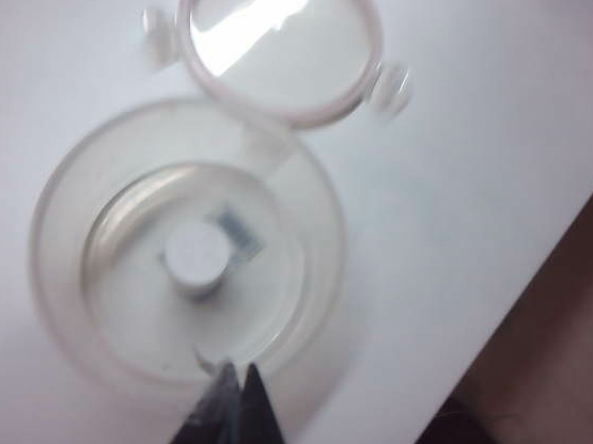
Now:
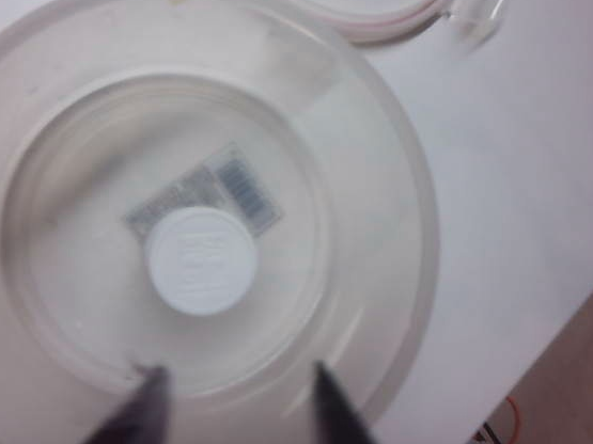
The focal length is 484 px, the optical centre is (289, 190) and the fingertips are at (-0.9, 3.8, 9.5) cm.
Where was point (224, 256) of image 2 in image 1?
[213, 249]
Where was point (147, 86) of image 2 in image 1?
[169, 170]
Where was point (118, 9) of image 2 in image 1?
[140, 122]
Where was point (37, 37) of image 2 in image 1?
[98, 146]
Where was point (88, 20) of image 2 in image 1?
[125, 132]
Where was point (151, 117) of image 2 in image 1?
[172, 189]
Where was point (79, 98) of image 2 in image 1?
[127, 183]
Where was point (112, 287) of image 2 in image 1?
[152, 302]
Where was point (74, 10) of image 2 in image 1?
[116, 126]
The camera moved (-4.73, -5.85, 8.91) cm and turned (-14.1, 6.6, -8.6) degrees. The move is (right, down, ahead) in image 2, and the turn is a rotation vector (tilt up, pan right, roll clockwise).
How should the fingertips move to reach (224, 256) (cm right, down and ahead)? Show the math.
Match in image 1: (213, 249)
Lens distortion: small
Corrected for the turn = (213, 249) rotated by (14.1, -6.6, 8.6) degrees = (155, 113)
Shift in y = 113 - 256 = -143 px
Pixels from centre = 113 - 190 = -77 px
Depth = (focal length · move down - pixels from centre · move ahead) / shift = (484 · (-5.85) - (-77) · 8.91) / (-143) = (-2831.4 - (-686.07)) / (-143) = -2145.33 / (-143) = 15.0 cm
Right of the camera = (x - centre x) · depth / focal length = (224 - 289) · 15.0 / 484 = -2.0 cm
Down from the camera = (y - centre y) · depth / focal length = (256 - 190) · 15.0 / 484 = 2.0 cm
Offset = (right, down, depth) - fingertips = (-2.0, 2.0, 15.0) - (-0.9, 3.8, 9.5) = (-1.1, -1.8, 5.5) cm
Between the fingers? no
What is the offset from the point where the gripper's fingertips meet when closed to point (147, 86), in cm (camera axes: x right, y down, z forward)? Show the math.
Match in image 1: (169, 170)
Lens distortion: small
Corrected for the turn = (169, 170) rotated by (14.1, -6.6, 8.6) degrees = (115, 20)
Shift in y = 20 - 86 = -66 px
Pixels from centre = 20 - 190 = -170 px
Depth = (focal length · move down - pixels from centre · move ahead) / shift = (484 · (-5.85) - (-170) · 8.91) / (-66) = (-2831.4 - (-1514.7)) / (-66) = -1316.7 / (-66) = 19.9 cm
Right of the camera = (x - centre x) · depth / focal length = (147 - 289) · 19.9 / 484 = -5.8 cm
Down from the camera = (y - centre y) · depth / focal length = (86 - 190) · 19.9 / 484 = -4.3 cm
Offset = (right, down, depth) - fingertips = (-5.8, -4.3, 19.9) - (-0.9, 3.8, 9.5) = (-4.9, -8.1, 10.4) cm
Between the fingers? no
